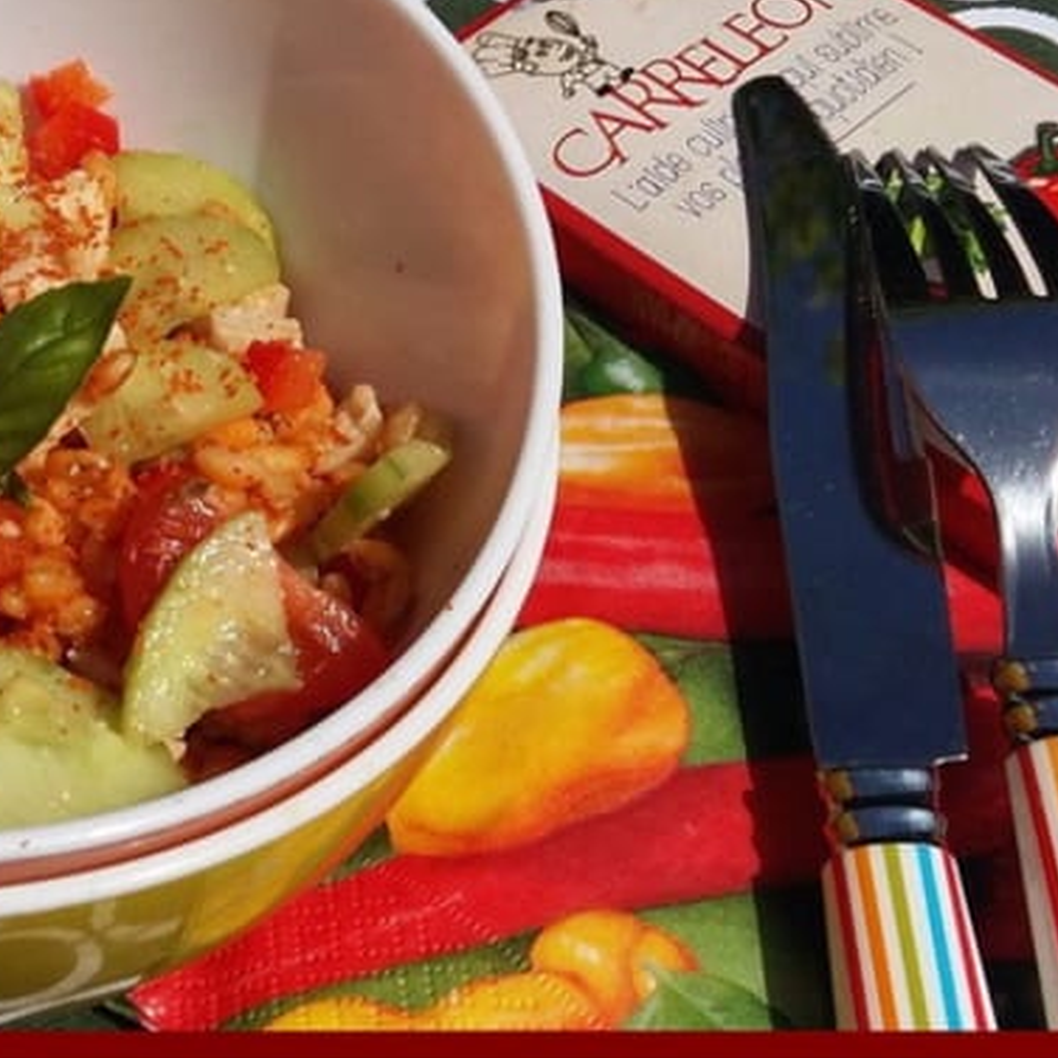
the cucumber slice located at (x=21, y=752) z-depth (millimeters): 335
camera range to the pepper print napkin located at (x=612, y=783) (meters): 0.389
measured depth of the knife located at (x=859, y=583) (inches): 15.6
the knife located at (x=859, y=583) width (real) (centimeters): 2.1
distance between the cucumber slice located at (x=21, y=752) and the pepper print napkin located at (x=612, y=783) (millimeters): 97
